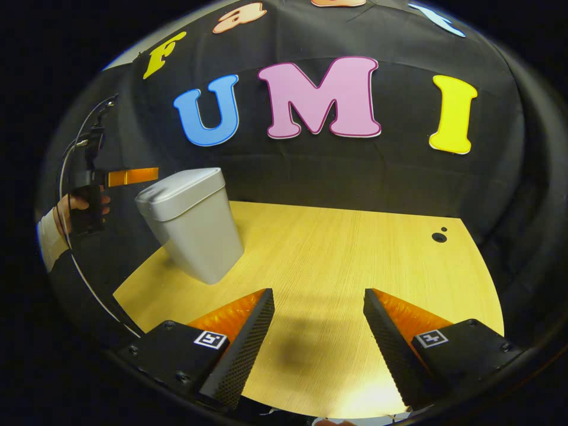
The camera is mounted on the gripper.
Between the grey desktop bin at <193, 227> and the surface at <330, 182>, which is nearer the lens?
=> The grey desktop bin at <193, 227>.
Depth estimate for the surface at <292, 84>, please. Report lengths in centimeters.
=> 46.2 centimeters.
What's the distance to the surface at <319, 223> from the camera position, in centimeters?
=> 68.8 centimeters.
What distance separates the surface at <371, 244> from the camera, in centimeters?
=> 54.4 centimeters.
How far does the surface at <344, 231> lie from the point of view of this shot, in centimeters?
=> 62.4 centimeters.
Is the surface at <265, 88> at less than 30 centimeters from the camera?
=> No.
